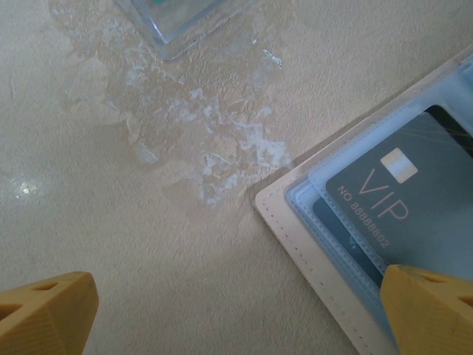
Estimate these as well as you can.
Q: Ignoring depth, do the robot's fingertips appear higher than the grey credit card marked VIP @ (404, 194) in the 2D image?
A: No.
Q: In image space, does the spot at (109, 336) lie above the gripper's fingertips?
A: No.
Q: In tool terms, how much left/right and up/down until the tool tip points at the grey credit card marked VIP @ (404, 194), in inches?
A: 2.4 in right, 0.8 in up.
